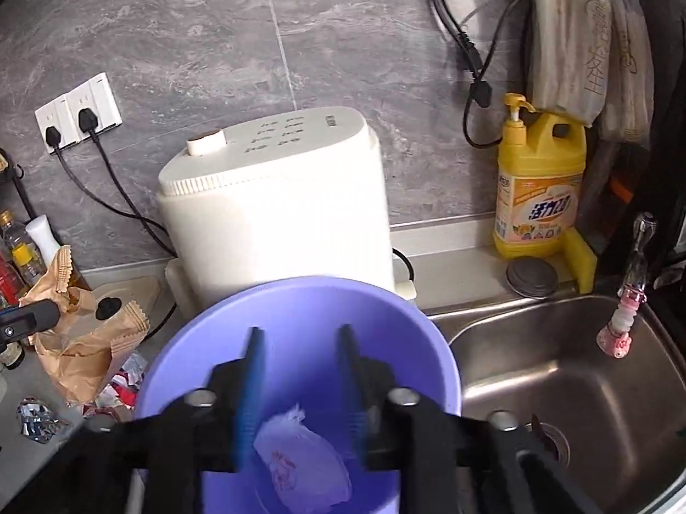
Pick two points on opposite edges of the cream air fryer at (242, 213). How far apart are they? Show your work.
Real size: about 18.1 cm
Edges: (165, 223), (385, 195)
Size in the image = sqrt((385 - 165)^2 + (223 - 195)^2) = 222 px
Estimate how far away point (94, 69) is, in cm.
39.0
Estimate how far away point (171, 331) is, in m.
0.482
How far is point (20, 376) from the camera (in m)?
0.439
